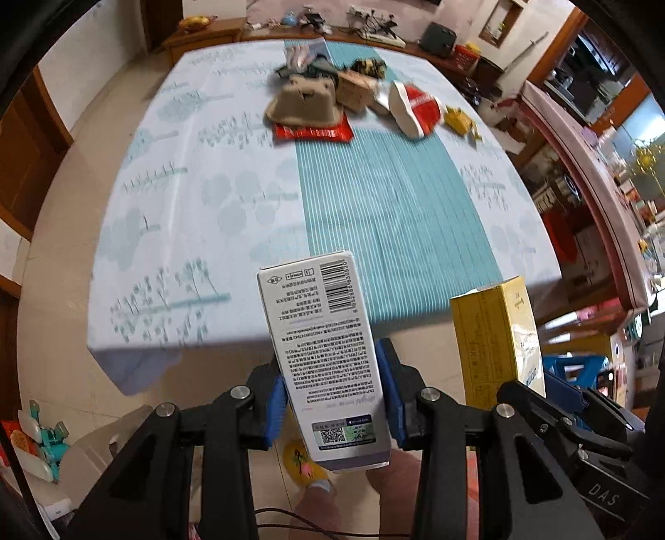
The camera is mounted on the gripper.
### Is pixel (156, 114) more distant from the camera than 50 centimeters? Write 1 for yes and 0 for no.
0

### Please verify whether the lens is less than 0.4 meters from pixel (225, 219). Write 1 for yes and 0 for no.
1

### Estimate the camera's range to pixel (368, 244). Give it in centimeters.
about 24.6 centimeters

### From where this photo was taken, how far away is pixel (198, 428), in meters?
about 0.063 meters

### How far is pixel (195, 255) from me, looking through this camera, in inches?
about 8.4 inches

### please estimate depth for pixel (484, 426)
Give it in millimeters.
about 62 millimeters

